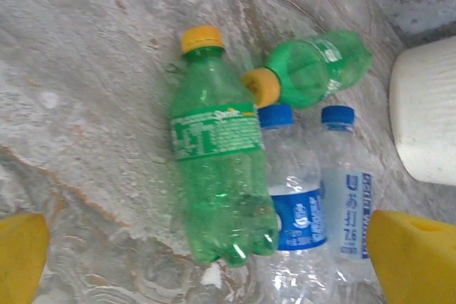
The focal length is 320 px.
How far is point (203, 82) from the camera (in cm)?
21.3
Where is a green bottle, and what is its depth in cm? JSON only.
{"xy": [232, 225], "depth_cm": 19.0}
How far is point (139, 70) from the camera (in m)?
0.226
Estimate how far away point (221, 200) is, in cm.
19.3
